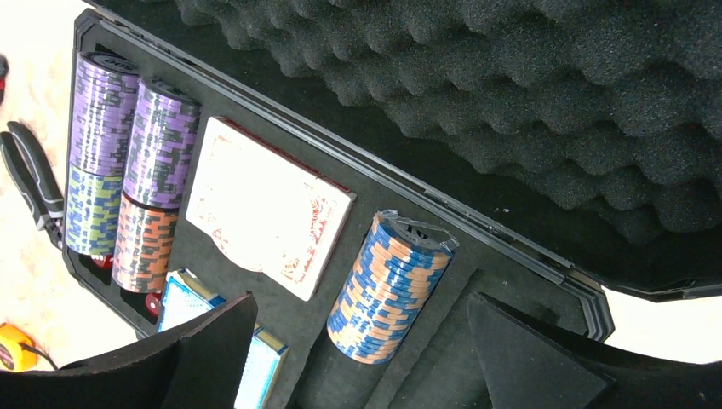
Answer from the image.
The handle near (28,144) — how far ahead of the fingertips along the approach axis?
(A) 0.226m (B) 2.185m (C) 0.482m (D) 1.026m
A

For alignment with the handle near (28,144), what lateral step should the arm take?
(A) right 0.325m (B) left 0.325m
B

